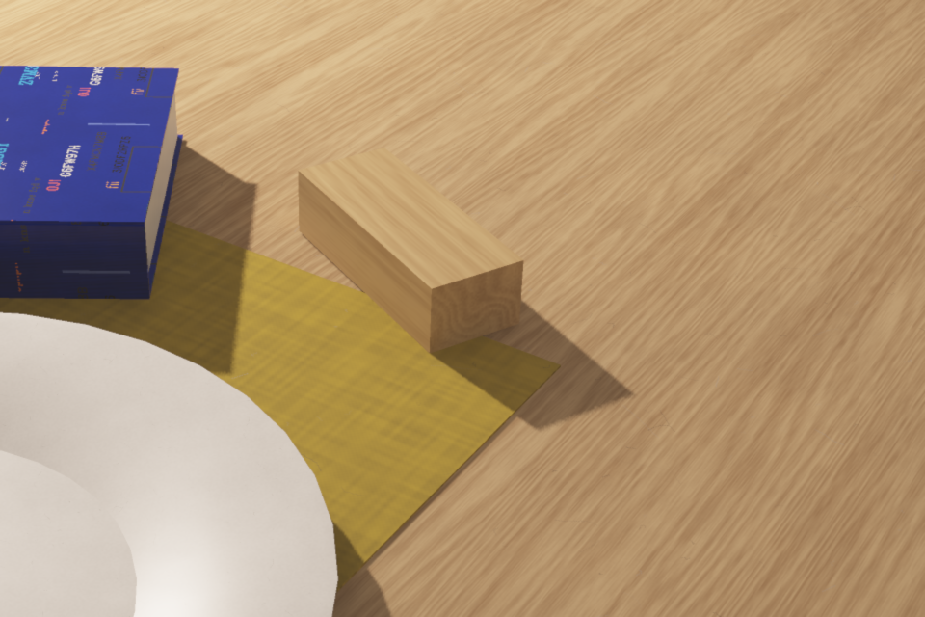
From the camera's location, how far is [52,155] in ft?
1.909

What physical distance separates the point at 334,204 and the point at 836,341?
174 millimetres

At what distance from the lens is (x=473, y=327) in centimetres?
54.7

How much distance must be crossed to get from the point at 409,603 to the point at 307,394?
0.097m

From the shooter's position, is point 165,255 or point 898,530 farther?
point 165,255

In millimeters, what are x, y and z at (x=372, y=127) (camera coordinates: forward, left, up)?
(674, 36, 72)

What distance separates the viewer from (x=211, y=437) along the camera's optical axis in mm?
480

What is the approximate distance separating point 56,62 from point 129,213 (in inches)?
7.45

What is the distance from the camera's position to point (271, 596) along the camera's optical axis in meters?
0.426

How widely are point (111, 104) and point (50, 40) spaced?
5.21 inches

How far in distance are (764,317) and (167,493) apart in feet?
0.709

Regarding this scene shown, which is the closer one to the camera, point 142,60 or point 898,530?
point 898,530

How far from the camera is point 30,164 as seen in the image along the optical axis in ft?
1.890

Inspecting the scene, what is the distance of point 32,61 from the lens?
714mm

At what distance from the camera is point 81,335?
0.517 m

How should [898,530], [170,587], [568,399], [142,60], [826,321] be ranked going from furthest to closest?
[142,60] > [826,321] > [568,399] > [898,530] > [170,587]

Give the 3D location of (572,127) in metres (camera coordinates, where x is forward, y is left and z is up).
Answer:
(0.681, -0.045, 0.073)

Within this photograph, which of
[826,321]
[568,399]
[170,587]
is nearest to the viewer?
[170,587]

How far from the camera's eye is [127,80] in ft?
2.078

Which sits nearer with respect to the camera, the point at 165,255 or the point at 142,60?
the point at 165,255

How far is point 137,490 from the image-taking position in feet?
1.536

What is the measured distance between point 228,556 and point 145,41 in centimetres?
35.3

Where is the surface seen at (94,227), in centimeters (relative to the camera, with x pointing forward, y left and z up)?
(54.6, 11.9, 2.6)
